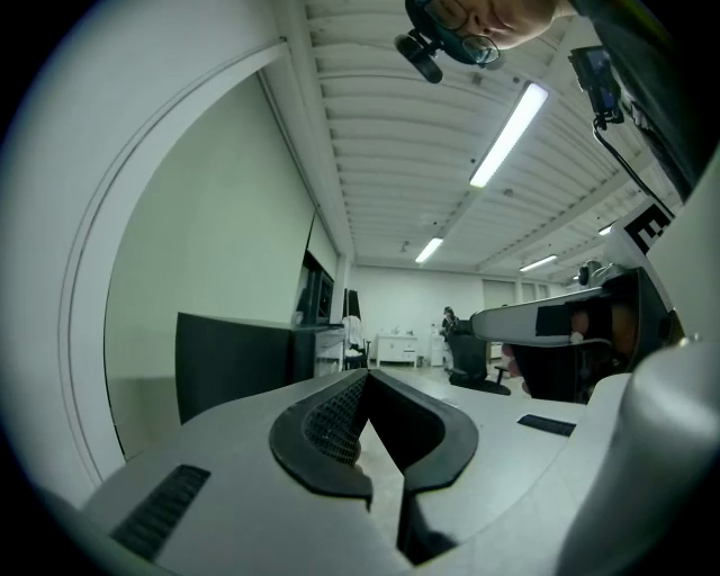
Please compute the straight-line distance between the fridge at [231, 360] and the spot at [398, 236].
381.1 cm.
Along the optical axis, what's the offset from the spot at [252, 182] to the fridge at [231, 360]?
-66.3 cm.
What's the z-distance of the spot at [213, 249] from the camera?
73.7 cm.
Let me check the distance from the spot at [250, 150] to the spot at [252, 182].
23.1 cm.
